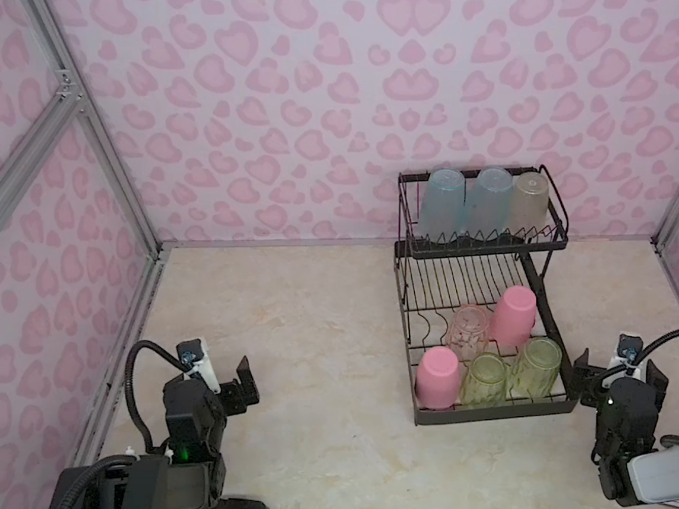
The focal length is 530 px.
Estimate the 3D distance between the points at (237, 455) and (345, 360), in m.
0.26
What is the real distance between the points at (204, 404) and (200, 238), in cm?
62.9
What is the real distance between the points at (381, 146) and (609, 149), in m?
0.47
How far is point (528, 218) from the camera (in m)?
0.95
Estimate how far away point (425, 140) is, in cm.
106.4
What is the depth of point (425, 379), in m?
0.89
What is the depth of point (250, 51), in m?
0.93
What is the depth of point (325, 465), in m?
0.91
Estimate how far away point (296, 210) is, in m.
1.20
